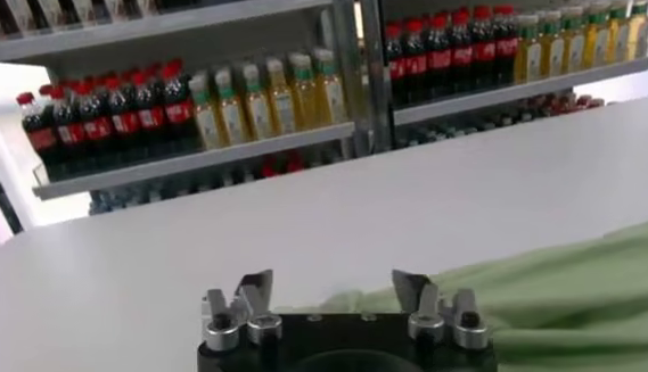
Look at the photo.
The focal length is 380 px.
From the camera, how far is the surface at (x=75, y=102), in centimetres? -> 96.7
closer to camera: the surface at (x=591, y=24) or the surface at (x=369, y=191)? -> surface at (x=369, y=191)
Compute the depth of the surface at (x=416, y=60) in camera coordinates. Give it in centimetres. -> 110.4
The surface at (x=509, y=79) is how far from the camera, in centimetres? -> 118.8
